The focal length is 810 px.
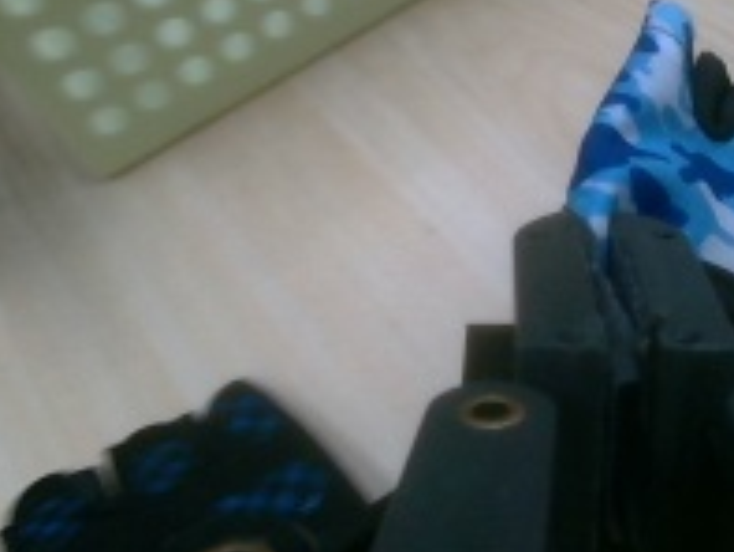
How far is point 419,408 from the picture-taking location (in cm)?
20.8

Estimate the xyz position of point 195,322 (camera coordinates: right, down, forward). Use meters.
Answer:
(-0.046, 0.013, 0.241)

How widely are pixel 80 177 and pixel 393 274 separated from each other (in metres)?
0.117

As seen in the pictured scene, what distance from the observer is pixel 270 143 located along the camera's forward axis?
0.272 meters

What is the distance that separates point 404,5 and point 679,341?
241mm

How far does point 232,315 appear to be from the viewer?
0.239m

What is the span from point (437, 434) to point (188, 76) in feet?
0.719

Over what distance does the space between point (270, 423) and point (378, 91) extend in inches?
4.74

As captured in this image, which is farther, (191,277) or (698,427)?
(191,277)

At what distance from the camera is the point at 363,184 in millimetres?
253

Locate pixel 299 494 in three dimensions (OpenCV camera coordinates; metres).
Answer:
(-0.014, 0.050, 0.194)

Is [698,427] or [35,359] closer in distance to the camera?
[698,427]

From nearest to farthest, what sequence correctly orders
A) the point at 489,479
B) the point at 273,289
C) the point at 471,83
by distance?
the point at 489,479
the point at 273,289
the point at 471,83

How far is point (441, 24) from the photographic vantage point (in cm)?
28.4

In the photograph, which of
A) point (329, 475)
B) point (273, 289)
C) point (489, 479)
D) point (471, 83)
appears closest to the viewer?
point (489, 479)

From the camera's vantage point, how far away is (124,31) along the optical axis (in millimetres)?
243

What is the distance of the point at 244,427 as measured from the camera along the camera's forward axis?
8.21 inches

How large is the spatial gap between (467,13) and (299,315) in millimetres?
128

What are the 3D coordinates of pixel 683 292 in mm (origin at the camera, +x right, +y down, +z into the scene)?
(33, 2, 81)

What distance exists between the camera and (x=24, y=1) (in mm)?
223

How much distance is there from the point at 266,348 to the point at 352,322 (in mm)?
24

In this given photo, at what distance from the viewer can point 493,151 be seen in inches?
9.74
